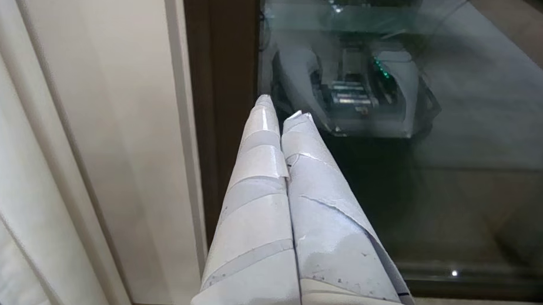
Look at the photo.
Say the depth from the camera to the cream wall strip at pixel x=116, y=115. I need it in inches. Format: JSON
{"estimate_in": 21.3}
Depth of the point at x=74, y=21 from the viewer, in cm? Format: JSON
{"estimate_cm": 44.9}
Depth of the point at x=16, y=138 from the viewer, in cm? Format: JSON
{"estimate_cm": 42.6}
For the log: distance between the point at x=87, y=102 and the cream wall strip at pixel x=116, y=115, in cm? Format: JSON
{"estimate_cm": 4.2}
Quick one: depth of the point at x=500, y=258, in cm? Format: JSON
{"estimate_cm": 102.2}
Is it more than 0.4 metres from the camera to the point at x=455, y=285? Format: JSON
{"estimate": true}
